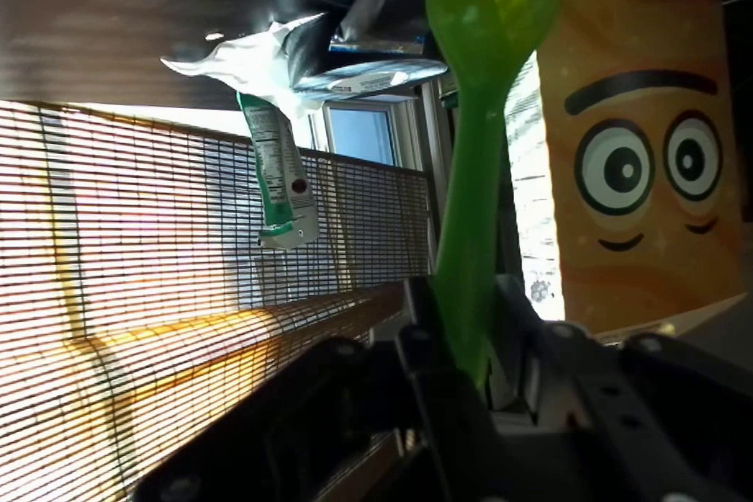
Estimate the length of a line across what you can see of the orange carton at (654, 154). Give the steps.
Real size: about 18.8 cm
Endpoints: (511, 167), (734, 147)
Size in the image = sqrt((734 - 511)^2 + (167 - 147)^2) = 224 px
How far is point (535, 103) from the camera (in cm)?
37.5
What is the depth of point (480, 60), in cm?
16.3
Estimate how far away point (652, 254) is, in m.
0.398
